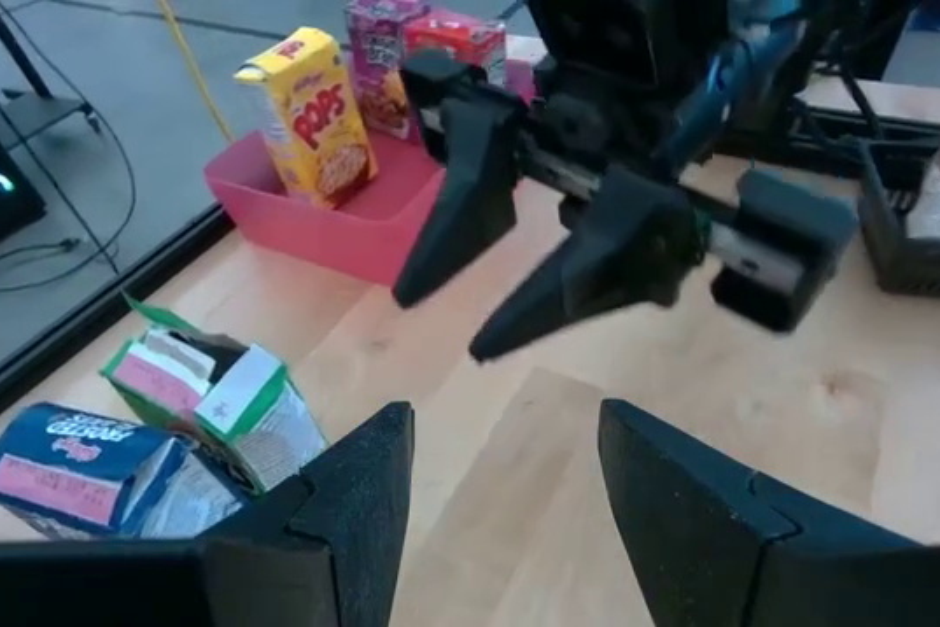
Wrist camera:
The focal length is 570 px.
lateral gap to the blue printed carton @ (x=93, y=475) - left 13.5 cm
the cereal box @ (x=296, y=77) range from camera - 41.0 cm
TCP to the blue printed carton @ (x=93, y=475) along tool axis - 6.8 cm
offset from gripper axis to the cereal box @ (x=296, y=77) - left 12.4 cm and up 8.1 cm
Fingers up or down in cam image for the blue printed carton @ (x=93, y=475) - down
